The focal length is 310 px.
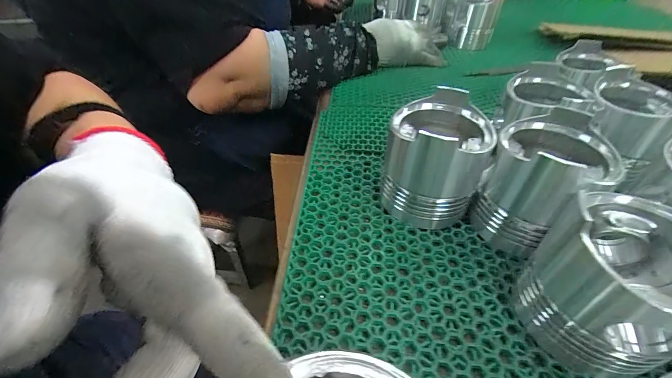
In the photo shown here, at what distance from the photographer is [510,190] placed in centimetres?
25.4

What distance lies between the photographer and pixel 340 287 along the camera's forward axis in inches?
9.57

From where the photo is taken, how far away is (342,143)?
1.257 ft

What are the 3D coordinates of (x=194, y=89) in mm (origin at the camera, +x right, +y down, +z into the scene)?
(-201, -142, 445)

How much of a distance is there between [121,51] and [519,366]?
585 mm

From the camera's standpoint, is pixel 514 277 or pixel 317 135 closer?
pixel 514 277

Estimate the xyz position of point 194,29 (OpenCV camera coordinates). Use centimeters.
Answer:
(-19.3, -21.7, 42.6)

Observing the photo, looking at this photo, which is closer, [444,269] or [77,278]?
[77,278]

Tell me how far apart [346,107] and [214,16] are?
210 mm

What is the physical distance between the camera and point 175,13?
419 mm

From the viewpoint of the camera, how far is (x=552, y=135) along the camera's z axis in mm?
260

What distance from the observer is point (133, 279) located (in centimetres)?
11.4

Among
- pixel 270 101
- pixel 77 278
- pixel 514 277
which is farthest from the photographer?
pixel 270 101

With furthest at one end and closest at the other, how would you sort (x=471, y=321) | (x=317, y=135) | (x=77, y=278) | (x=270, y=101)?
1. (x=270, y=101)
2. (x=317, y=135)
3. (x=471, y=321)
4. (x=77, y=278)

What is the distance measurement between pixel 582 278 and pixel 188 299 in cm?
21.9

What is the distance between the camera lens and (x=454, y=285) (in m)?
0.243

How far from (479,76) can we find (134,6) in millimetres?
529

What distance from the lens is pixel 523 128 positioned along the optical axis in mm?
263

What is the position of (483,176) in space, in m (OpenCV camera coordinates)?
(0.125, -0.011, 0.264)

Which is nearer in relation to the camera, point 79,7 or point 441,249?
point 441,249

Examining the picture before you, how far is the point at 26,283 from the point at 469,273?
25.9 cm

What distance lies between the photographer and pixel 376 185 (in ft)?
1.064

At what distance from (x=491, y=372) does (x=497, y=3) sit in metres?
0.627
